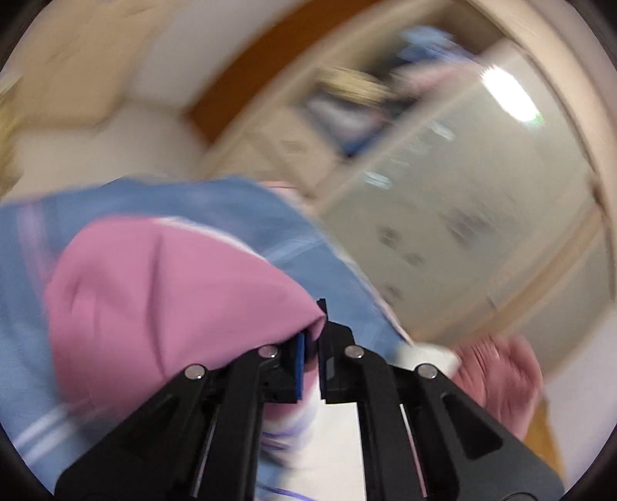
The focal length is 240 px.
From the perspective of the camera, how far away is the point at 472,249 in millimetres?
833

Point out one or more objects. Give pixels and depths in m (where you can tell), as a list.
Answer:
- wardrobe (443, 215): 0.843 m
- dark pink blanket (497, 370)
- blue bedsheet (162, 200): 0.278 m
- jacket (154, 292)

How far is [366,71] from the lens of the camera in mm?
937

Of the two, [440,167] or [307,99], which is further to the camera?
[307,99]

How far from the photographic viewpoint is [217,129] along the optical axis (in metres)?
1.563

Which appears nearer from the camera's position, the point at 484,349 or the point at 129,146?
the point at 484,349

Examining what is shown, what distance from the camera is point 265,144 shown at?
3.390 feet

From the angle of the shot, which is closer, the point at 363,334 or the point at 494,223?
the point at 363,334

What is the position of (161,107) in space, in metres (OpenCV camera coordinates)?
(-1.125, -1.053, 1.316)

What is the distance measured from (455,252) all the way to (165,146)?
1703 millimetres

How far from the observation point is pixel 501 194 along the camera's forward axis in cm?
74.2

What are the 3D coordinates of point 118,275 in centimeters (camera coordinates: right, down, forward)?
(-10.0, 1.6, 9.4)

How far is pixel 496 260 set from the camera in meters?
0.803

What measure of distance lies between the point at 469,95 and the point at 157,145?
5.550 feet

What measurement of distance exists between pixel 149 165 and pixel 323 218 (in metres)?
0.976

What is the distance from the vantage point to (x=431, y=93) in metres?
0.755

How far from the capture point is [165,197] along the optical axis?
28.8 cm

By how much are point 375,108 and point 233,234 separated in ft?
2.845
